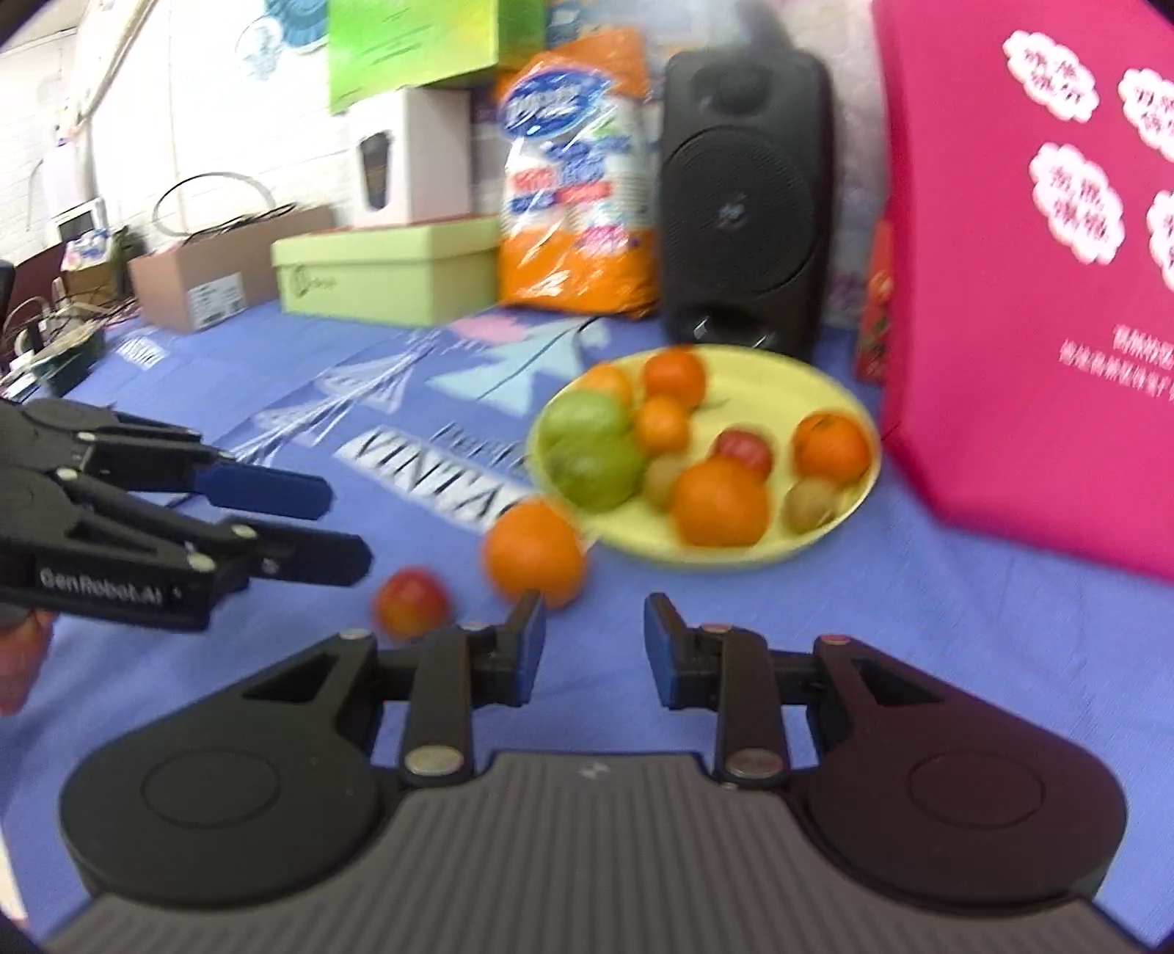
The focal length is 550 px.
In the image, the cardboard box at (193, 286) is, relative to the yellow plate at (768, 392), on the left.
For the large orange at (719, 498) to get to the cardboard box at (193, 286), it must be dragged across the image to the left.
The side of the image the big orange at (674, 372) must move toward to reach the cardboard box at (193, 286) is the left.
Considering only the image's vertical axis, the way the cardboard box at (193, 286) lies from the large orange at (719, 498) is up.
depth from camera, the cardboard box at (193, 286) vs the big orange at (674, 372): farther
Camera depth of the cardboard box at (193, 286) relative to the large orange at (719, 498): farther.
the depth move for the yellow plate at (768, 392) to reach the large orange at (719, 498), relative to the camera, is closer
